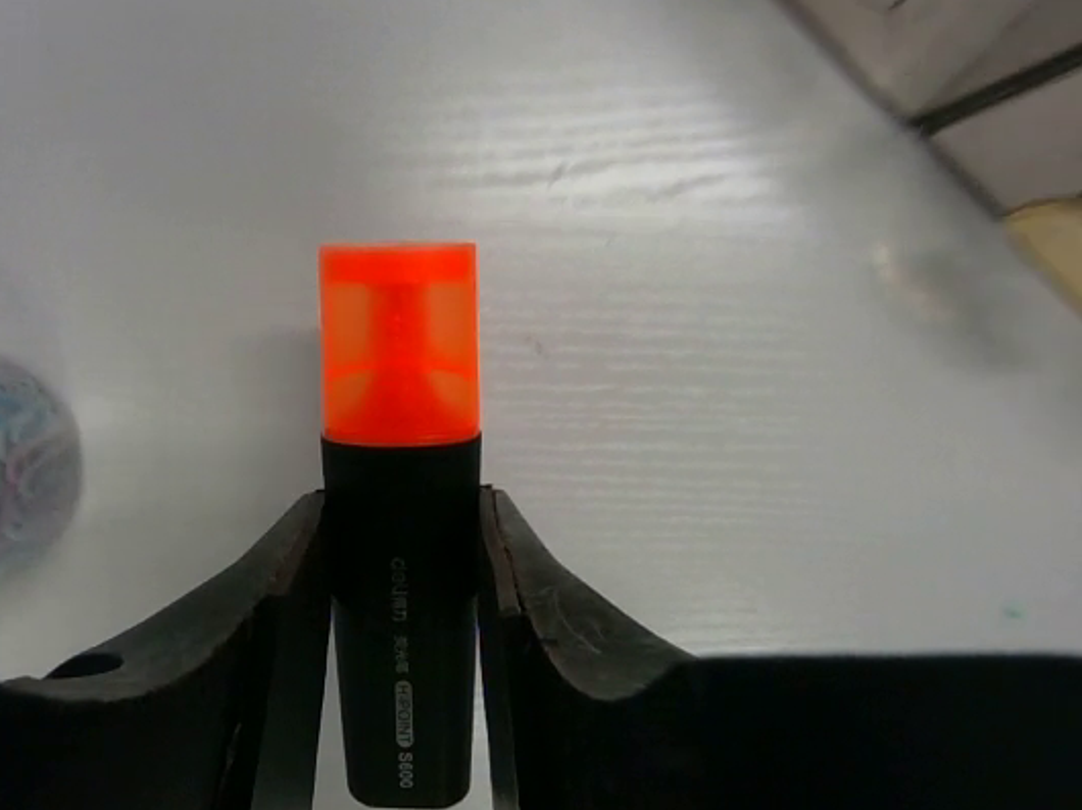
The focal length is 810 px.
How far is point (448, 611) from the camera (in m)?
0.130
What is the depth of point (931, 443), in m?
0.209
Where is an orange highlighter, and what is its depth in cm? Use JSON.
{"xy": [401, 382], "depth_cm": 12.0}
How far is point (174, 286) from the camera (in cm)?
20.5
